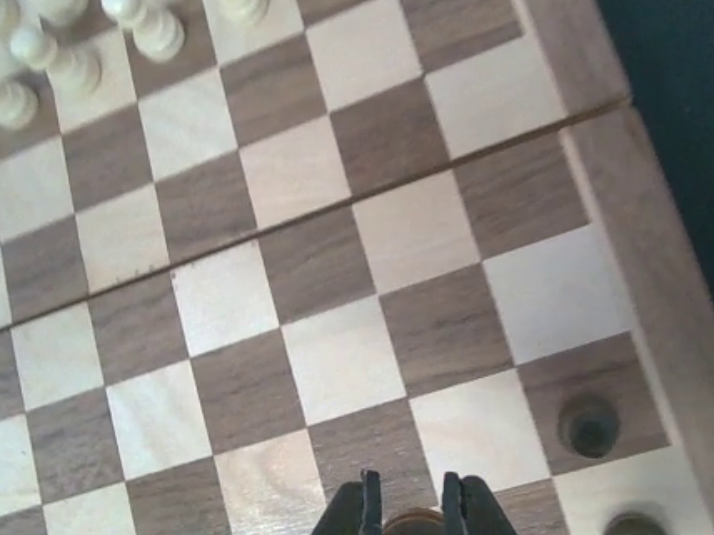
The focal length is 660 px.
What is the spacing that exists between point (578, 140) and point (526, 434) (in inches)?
3.14

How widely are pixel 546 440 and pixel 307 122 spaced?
115mm

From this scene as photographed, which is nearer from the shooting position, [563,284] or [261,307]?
[563,284]

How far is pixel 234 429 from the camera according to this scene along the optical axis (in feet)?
0.63

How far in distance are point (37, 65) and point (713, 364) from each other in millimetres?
214

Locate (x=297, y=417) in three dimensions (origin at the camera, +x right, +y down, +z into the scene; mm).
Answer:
(-17, 43, 186)

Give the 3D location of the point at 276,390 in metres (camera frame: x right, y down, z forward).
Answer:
(-0.023, 0.036, 0.189)

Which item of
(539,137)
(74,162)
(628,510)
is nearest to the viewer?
(628,510)

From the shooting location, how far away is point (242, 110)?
20.7 cm

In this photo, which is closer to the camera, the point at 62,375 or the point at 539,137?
the point at 539,137

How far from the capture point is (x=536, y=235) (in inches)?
6.86

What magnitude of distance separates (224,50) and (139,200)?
0.06 m

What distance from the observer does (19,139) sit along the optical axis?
232mm

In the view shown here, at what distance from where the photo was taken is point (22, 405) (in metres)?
0.21

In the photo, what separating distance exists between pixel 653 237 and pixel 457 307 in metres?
0.05

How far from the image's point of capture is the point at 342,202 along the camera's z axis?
0.632 feet

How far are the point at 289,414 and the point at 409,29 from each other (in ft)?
0.39

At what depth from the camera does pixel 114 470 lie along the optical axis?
201mm

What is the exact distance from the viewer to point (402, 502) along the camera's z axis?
0.570 ft

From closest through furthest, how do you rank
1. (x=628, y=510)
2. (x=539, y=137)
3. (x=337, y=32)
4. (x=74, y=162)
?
(x=628, y=510), (x=539, y=137), (x=337, y=32), (x=74, y=162)

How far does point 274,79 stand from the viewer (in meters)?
0.21

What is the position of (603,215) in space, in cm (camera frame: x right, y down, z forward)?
(6.5, -1.4, 17.0)
